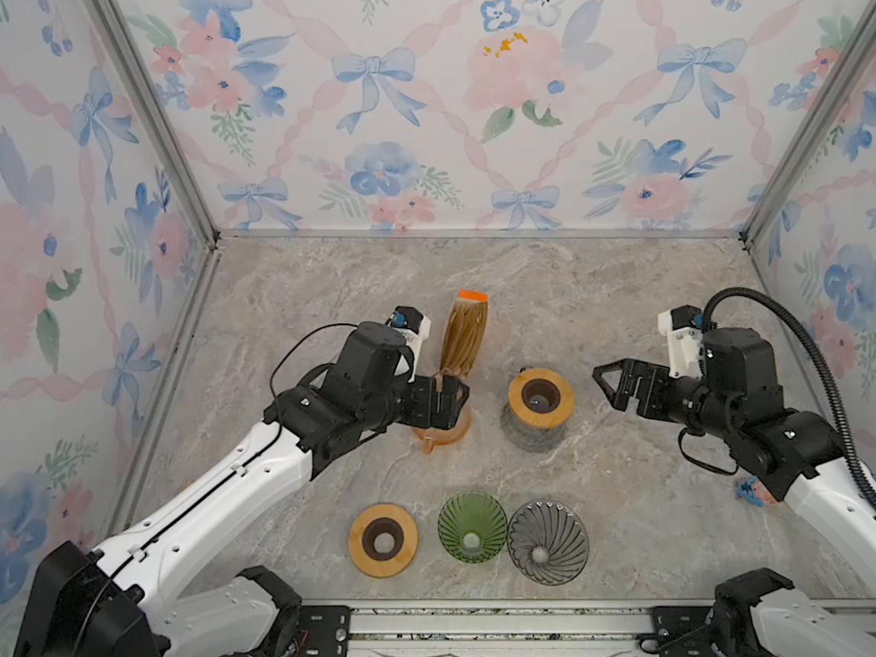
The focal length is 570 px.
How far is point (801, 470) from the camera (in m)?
0.52
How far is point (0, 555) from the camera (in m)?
0.69
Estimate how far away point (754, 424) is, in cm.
59.3
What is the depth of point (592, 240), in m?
1.25
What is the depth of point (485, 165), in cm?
116.0
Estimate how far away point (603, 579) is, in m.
0.81
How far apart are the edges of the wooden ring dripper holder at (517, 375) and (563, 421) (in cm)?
9.8
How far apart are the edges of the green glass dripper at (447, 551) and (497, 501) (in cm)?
9.8
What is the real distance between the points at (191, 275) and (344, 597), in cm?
75.4
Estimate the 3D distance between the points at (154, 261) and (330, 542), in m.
0.61
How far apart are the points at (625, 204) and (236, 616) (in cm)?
103.7
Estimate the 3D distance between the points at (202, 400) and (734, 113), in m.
1.10
